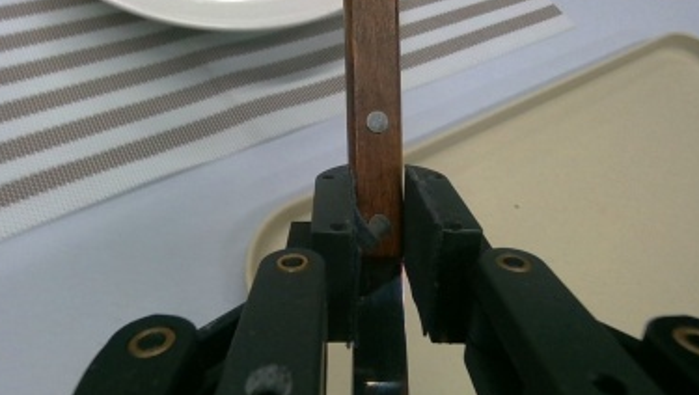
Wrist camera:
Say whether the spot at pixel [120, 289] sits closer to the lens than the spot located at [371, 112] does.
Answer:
no
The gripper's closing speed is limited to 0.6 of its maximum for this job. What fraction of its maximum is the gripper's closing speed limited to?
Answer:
0.6 of its maximum
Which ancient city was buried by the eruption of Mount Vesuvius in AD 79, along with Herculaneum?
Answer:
Pompeii was buried by the eruption of Mount Vesuvius in AD 79.
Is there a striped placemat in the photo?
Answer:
Yes, there is.
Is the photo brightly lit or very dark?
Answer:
Fairly well lit
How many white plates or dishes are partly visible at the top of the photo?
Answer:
One
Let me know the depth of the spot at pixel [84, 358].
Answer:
0.152 m
